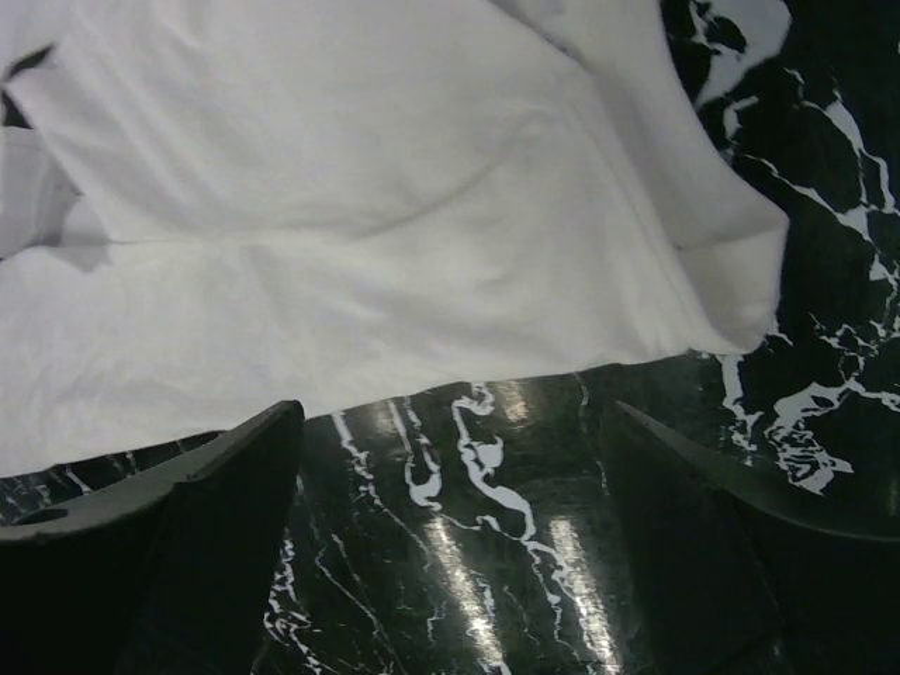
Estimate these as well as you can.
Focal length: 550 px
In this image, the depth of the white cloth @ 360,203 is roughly two hundred thirty-three millimetres.
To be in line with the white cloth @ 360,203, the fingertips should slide thirty-eight millimetres to the left.
